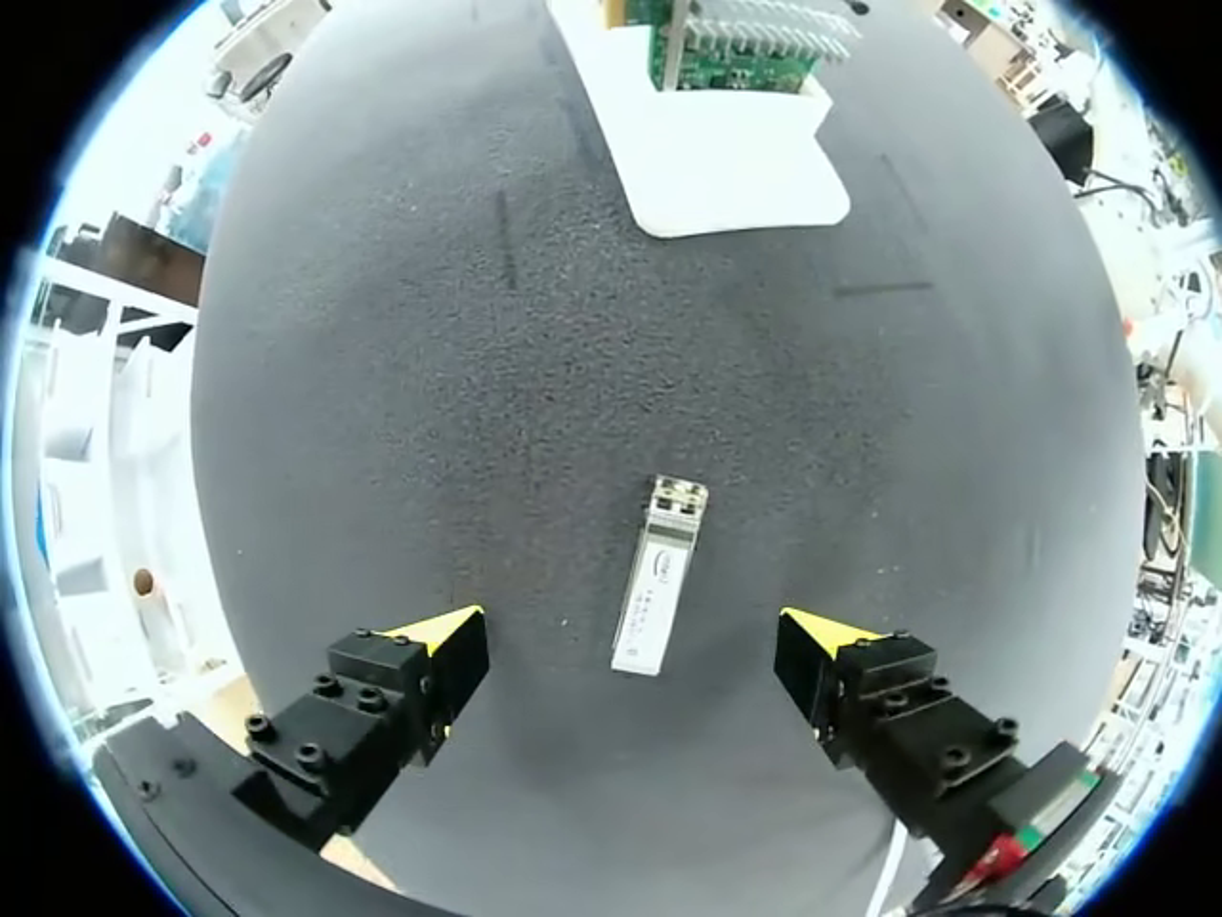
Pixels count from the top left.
<question>Does the optical module stretch wider than 1 inch?</question>
<answer>no</answer>
<question>Please give distance of the optical module located at column 655, row 572 from the white rack located at column 736, row 174. I need it in inches. Digits only.</question>
<answer>5.2</answer>
